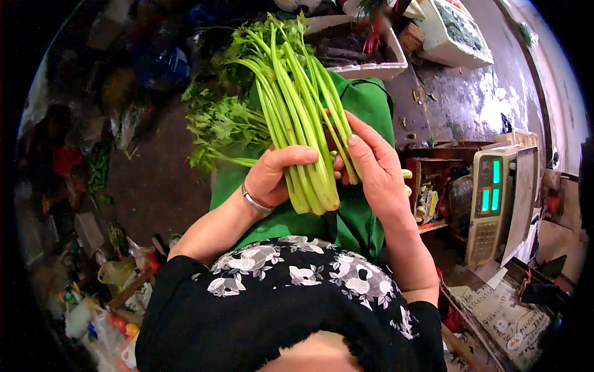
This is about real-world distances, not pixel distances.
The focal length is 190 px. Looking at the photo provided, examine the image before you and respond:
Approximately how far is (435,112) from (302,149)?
42.26 inches

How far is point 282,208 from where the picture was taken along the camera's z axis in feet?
0.994

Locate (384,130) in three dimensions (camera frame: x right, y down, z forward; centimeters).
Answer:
(14.2, -9.9, 30.9)

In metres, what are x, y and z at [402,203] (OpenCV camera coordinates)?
(0.115, 0.020, 0.201)

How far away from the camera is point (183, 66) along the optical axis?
0.561 m

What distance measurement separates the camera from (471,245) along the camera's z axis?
35.1cm

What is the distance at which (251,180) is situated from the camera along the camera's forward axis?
244 mm

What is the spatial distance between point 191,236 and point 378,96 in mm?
415

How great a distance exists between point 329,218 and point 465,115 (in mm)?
1275

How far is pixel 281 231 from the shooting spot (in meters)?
0.288

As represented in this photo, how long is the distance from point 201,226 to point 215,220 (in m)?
0.029

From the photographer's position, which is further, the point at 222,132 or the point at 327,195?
the point at 222,132

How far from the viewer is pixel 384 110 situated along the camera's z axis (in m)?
0.317

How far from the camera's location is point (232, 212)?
0.855 feet

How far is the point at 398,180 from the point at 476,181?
0.333 m

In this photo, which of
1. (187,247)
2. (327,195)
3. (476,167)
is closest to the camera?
(327,195)

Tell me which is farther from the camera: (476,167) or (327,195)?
(476,167)

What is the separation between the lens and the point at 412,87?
28.11 inches

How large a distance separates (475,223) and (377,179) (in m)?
0.405

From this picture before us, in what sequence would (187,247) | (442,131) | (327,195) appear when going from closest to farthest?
(327,195), (187,247), (442,131)

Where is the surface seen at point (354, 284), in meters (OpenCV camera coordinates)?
(0.058, 0.114, 0.196)

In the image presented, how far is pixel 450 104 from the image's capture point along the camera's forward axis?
0.838 metres
